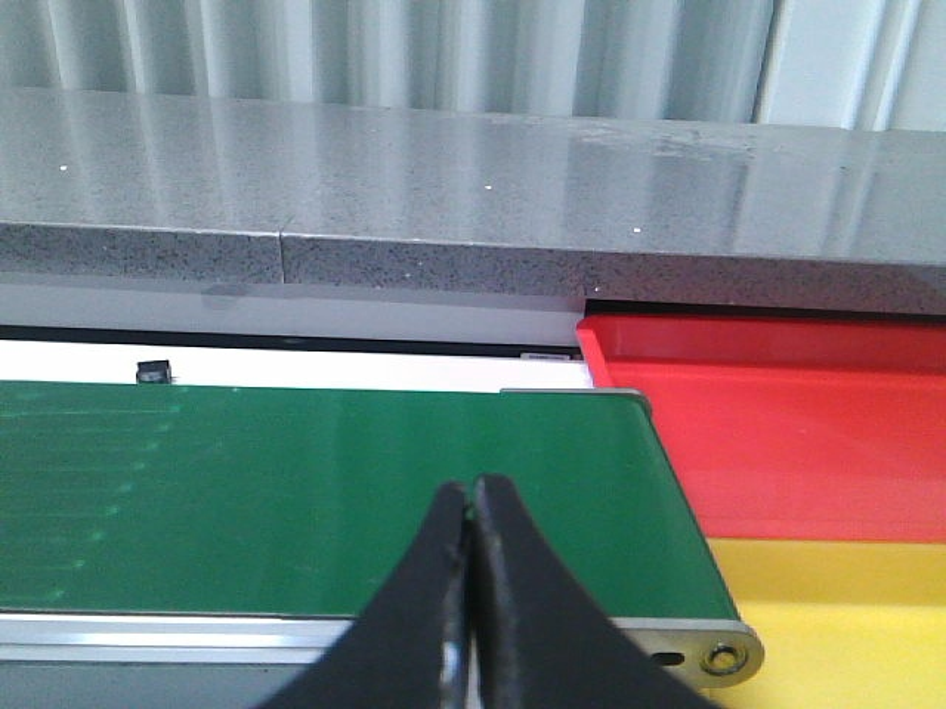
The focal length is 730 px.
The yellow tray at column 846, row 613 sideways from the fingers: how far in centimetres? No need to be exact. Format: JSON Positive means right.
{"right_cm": 17}
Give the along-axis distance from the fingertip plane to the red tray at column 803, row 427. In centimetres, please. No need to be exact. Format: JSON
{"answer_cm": 34}
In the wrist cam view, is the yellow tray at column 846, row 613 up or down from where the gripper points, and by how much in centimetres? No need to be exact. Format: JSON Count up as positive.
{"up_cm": -17}
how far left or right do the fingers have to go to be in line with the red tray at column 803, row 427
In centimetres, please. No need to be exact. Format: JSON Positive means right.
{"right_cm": 22}
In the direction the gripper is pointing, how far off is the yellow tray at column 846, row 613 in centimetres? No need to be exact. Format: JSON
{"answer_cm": 18}
